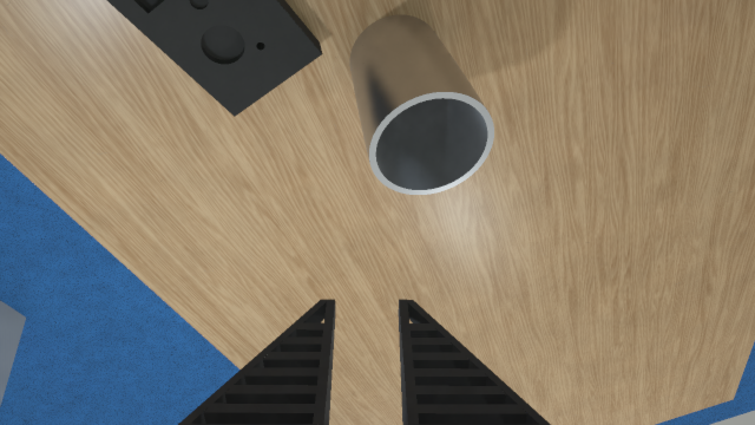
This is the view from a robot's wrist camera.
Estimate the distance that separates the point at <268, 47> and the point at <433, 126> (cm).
14.5

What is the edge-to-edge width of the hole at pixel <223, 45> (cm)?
3.2

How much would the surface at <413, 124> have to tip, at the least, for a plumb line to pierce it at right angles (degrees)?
87

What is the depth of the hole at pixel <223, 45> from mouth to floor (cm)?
0.7

